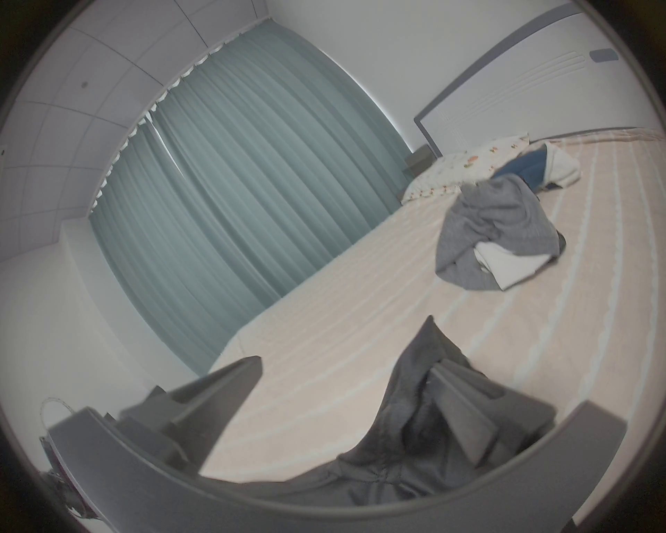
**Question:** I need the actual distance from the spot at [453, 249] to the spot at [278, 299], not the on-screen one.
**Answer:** 1.467 m

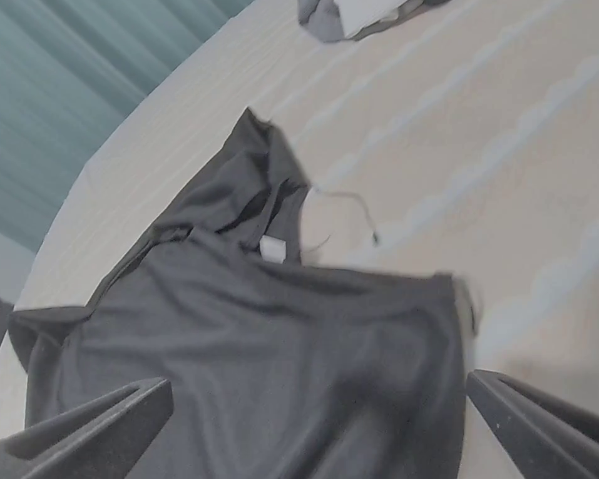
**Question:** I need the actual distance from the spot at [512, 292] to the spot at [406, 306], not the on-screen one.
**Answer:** 0.048 m

